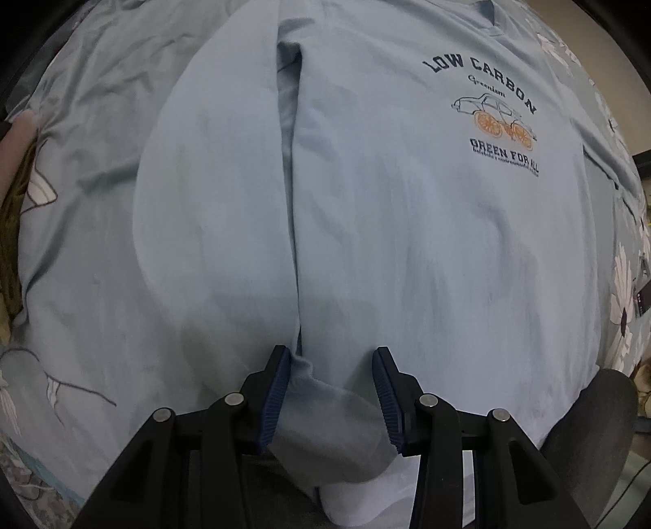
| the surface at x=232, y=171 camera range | 10.8 cm |
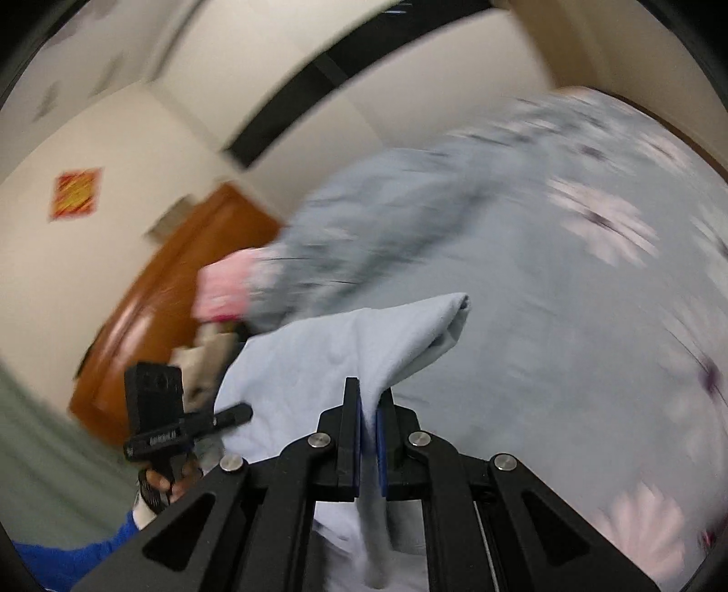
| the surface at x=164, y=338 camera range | 109.1 cm |
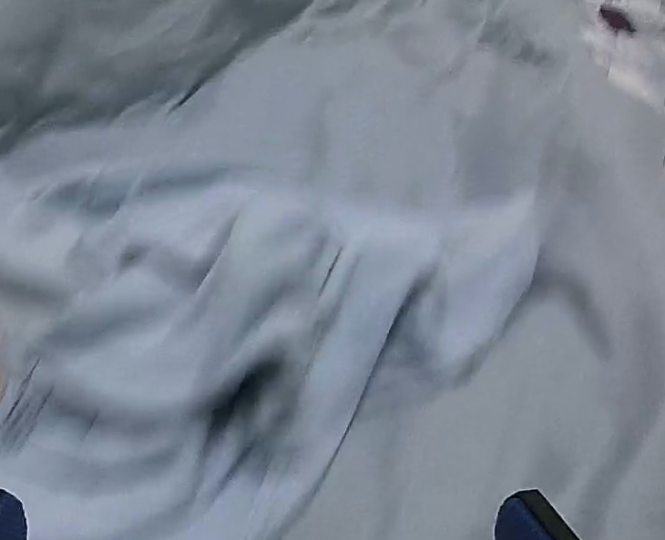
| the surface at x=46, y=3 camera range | 27.0 cm |
